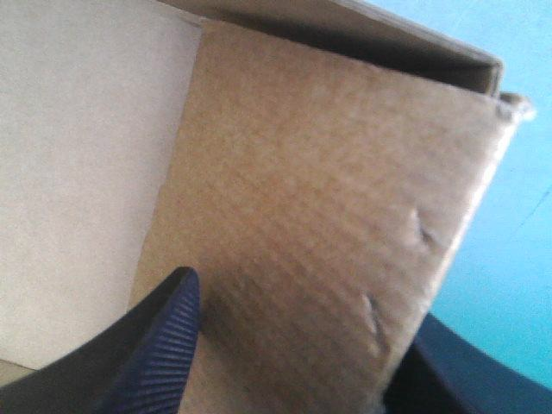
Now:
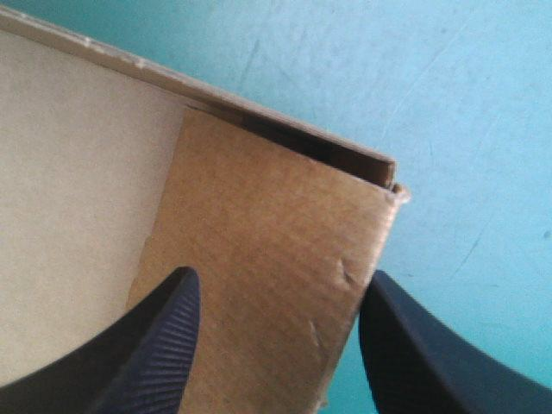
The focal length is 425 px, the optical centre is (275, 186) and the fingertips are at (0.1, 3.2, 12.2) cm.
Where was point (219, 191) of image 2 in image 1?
[244, 123]
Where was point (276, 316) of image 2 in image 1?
[315, 287]
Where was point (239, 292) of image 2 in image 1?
[267, 253]
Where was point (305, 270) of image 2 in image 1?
[360, 224]
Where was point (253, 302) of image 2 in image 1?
[284, 267]
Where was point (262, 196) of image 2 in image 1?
[300, 124]
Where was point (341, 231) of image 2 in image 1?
[419, 167]
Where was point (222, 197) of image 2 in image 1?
[248, 130]
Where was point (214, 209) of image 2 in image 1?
[237, 146]
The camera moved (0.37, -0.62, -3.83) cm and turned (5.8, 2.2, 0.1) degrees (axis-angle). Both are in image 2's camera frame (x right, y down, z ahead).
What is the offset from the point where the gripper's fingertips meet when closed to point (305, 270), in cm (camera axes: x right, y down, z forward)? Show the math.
Match in image 1: (360, 224)
Lens distortion: small
With the camera's turn undone = (360, 224) rotated by (-5.8, -2.2, -0.1) degrees = (344, 267)
Parallax in x = 344 − 305 = 39 px
Pixels from centre = 344 − 275 = 69 px
Depth = (focal length × move right − pixels from centre × move ahead) / parallax = (425 × 0.37 − 69 × (-3.83)) / 39 = (157.25 − (-264.27)) / 39 = 421.52 / 39 = 10.8 cm
Right of the camera = (x − centre x) × depth / focal length = (305 − 275) × 10.8 / 425 = 0.8 cm
Down from the camera = (y − centre y) × depth / focal length = (270 − 186) × 10.8 / 425 = 2.1 cm
From the fingertips = (right, down, depth) − fingertips = (0.8, 2.1, 10.8) − (0.1, 3.2, 12.2) = (0.7, -1.1, -1.4) cm
Between the fingers? maybe
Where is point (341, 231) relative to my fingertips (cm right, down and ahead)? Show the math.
Match in image 1: (419, 167)
Lens distortion: small
With the camera's turn undone = (419, 167) rotated by (-5.8, -2.2, -0.1) degrees = (401, 210)
Parallax in x = 401 − 341 = 60 px
Pixels from centre = 401 − 275 = 126 px
Depth = (focal length × move right − pixels from centre × move ahead) / parallax = (425 × 0.37 − 126 × (-3.83)) / 60 = (157.25 − (-482.58)) / 60 = 639.83 / 60 = 10.7 cm
Right of the camera = (x − centre x) × depth / focal length = (341 − 275) × 10.7 / 425 = 1.7 cm
Down from the camera = (y − centre y) × depth / focal length = (231 − 186) × 10.7 / 425 = 1.1 cm
From the fingertips = (right, down, depth) − fingertips = (1.7, 1.1, 10.7) − (0.1, 3.2, 12.2) = (1.6, -2.1, -1.5) cm
Between the fingers? no
